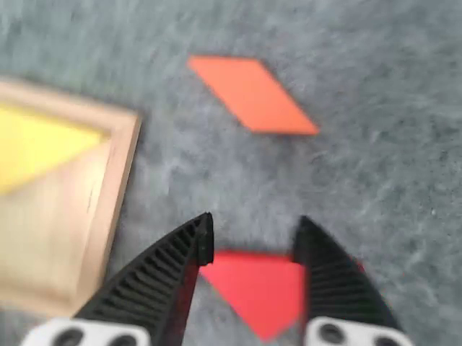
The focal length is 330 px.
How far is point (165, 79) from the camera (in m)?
0.17
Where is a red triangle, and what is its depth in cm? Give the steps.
Location: (256, 288)
Edges: (233, 308), (288, 256)
Apparent size = √((288 - 233)² + (308 - 256)²) = 76 px
Actual size ≈ 4.1 cm
Depth = focal length · actual size / apparent size = 330 · 4.1 / 76 = 17.8 cm
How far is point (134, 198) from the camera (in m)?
0.18
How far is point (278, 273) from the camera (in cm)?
17.4
